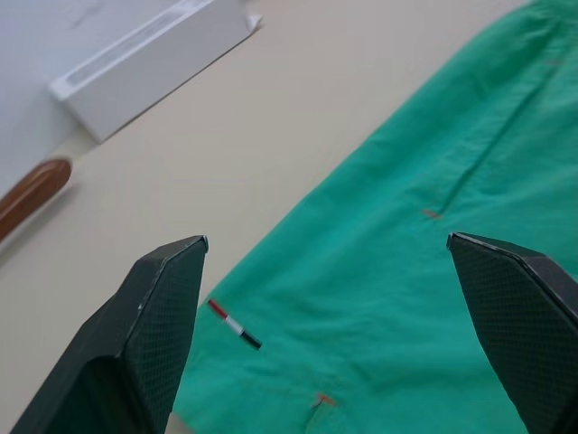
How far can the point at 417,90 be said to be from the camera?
10.66 inches

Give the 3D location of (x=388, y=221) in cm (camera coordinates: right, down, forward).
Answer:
(6.1, 0.3, 21.3)

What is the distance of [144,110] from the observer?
16.30 inches

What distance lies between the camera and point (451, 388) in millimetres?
152

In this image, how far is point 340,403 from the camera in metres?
0.163

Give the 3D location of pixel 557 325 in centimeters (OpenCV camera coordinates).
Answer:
(4.7, 1.9, 6.1)

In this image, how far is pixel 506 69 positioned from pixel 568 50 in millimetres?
47

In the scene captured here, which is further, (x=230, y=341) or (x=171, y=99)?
(x=171, y=99)

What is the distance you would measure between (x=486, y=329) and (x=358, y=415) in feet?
0.323

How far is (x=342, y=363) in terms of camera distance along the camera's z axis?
6.80 inches

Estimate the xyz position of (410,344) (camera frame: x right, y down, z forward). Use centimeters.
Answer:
(5.9, 6.2, 16.9)

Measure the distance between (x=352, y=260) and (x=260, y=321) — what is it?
0.062 m

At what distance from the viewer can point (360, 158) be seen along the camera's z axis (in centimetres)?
24.4

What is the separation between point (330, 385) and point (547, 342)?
0.406ft

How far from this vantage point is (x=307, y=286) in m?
0.199

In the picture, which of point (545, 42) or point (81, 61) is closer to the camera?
point (545, 42)

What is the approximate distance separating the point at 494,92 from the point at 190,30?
0.330 meters

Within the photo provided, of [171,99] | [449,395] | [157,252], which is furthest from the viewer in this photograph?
[171,99]

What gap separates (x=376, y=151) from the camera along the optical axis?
246mm

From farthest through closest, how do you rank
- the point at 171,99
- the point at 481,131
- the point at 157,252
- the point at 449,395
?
1. the point at 171,99
2. the point at 481,131
3. the point at 449,395
4. the point at 157,252

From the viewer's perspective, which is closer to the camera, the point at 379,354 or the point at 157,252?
the point at 157,252

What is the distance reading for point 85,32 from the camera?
1.438ft

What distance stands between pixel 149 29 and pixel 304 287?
1.253 ft
